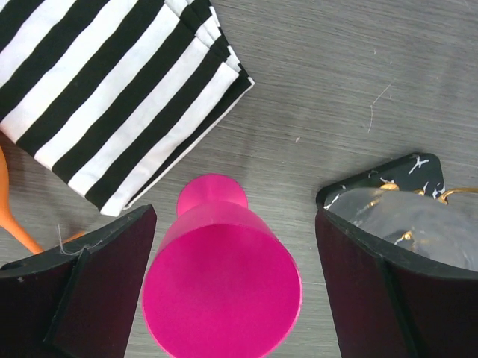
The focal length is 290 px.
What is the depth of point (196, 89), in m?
0.27
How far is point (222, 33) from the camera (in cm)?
27.3
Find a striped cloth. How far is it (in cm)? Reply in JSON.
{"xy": [115, 85], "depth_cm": 26.6}
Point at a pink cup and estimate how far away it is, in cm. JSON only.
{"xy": [233, 312], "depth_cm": 17.3}
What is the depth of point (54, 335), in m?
0.07
